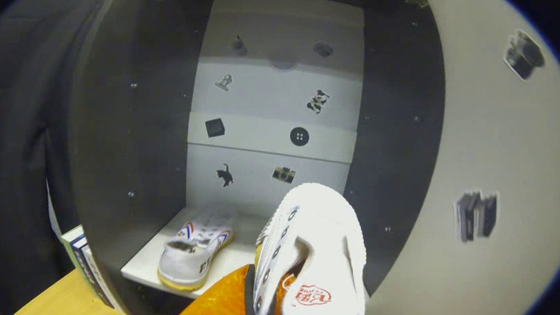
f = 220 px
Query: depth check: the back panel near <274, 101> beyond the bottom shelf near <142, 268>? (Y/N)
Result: Y
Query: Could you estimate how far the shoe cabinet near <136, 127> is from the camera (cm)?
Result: Roughly 25.8cm.
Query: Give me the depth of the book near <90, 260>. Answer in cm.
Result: Somewhere near 25.1cm.
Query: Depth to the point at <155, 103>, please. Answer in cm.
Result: Roughly 29.5cm from the viewpoint.
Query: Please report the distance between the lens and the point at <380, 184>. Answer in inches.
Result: About 11.6in.
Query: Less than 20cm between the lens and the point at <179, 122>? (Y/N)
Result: N
